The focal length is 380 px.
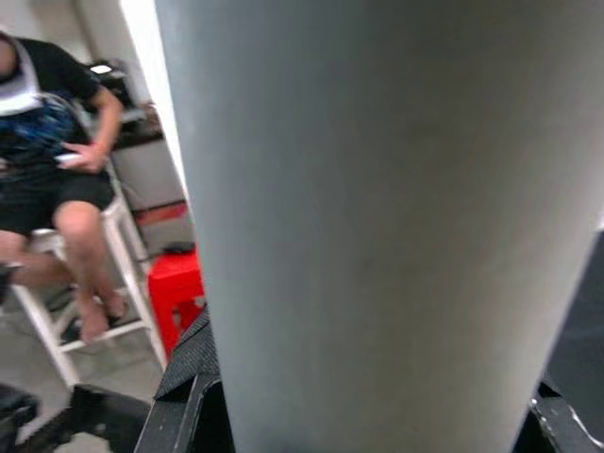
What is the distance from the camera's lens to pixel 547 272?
0.146ft

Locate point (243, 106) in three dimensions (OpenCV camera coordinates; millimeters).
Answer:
(-6, -13, 40)

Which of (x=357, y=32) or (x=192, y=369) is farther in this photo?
(x=192, y=369)

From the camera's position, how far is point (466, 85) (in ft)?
0.112

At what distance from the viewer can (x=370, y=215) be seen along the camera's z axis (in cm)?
3.9

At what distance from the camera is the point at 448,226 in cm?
3.9

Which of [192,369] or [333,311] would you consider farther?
[192,369]

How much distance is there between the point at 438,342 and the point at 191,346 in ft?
0.164

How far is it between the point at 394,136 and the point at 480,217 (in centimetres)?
1.3

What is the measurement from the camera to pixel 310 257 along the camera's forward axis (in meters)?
0.043

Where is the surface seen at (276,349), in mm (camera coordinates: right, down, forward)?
(-3, 17, 51)

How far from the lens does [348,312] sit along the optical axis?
4.5 cm

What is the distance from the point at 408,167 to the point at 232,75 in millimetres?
20

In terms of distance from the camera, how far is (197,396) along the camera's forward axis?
0.208 ft

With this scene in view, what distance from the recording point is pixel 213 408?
2.53 inches

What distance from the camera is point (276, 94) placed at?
0.125 feet

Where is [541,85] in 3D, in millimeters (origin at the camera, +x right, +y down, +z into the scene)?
(22, -13, 35)

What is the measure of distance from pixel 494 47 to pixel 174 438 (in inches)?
2.60
